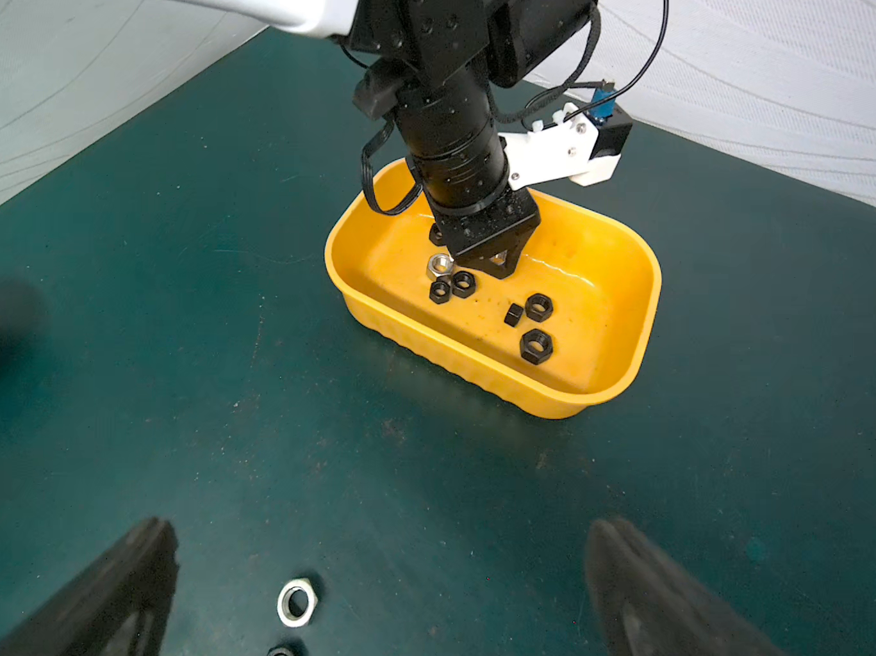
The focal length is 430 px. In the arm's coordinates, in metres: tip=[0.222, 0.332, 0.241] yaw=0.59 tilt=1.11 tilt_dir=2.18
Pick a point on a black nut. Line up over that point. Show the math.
Black nut: at (537, 343)
Spot straight below the gripper: (393, 613)
Error right in the picture ≈ 0.128 m
Error up in the picture ≈ 0.180 m
Picture right, in the arm's axes = (cos(yaw), sin(yaw)) = (cos(0.59), sin(0.59)) = (0.831, 0.556)
Picture up, in the arm's axes = (-sin(yaw), cos(yaw)) = (-0.556, 0.831)
Move = error right × picture right + error up × picture up = 0.128 × (0.831, 0.556) + 0.180 × (-0.556, 0.831) = (0.006, 0.221) m
Target = tip + move = (0.222, 0.332) + (0.006, 0.221) = (0.228, 0.553) m
Distance to move = √(0.006² + 0.221²) = 0.221 m
Lined up to begin with (within 0.02 m)? 0.221 ≥ 0.02, so no
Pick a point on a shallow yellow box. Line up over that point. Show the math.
Shallow yellow box: at (589, 263)
Spot straight below the gripper: (393, 613)
Error right in the picture ≈ 0.181 m
Error up in the picture ≈ 0.243 m
Picture right, in the arm's axes = (cos(yaw), sin(yaw)) = (cos(0.59), sin(0.59)) = (0.831, 0.556)
Picture up, in the arm's axes = (-sin(yaw), cos(yaw)) = (-0.556, 0.831)
Move = error right × picture right + error up × picture up = 0.181 × (0.831, 0.556) + 0.243 × (-0.556, 0.831) = (0.015, 0.303) m
Target = tip + move = (0.222, 0.332) + (0.015, 0.303) = (0.237, 0.635) m
Distance to move = √(0.015² + 0.303²) = 0.303 m
Lined up to begin with (within 0.02 m)? 0.303 ≥ 0.02, so no
